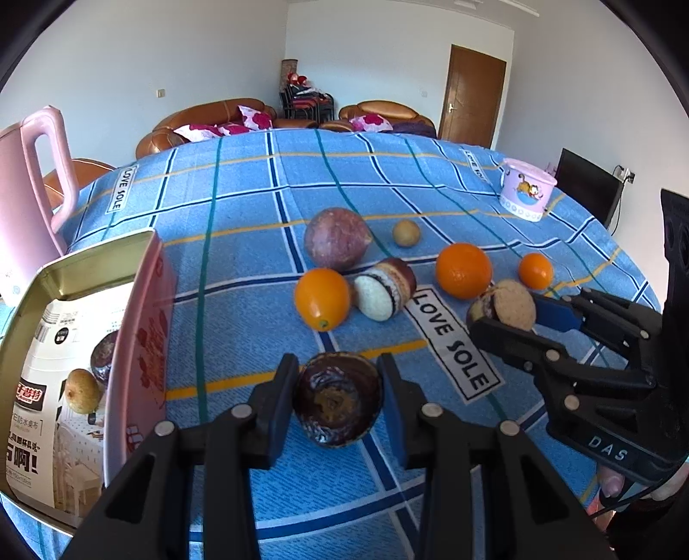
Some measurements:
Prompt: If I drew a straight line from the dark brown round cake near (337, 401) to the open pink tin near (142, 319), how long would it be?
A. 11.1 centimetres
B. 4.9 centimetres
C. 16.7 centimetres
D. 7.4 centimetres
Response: A

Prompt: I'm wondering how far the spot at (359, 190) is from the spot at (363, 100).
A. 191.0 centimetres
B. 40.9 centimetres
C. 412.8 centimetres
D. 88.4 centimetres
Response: C

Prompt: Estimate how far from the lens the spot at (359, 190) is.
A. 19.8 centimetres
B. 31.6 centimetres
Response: B

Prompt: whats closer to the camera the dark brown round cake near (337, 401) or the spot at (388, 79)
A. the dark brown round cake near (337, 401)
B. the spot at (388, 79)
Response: A

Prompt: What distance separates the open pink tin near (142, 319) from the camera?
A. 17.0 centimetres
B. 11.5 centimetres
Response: B

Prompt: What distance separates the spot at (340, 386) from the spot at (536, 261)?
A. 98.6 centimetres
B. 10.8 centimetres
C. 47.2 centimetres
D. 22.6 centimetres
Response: D

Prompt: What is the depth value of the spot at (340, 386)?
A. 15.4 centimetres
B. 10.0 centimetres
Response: B

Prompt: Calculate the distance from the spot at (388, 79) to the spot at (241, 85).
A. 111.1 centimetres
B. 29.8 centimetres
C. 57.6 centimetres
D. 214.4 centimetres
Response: D

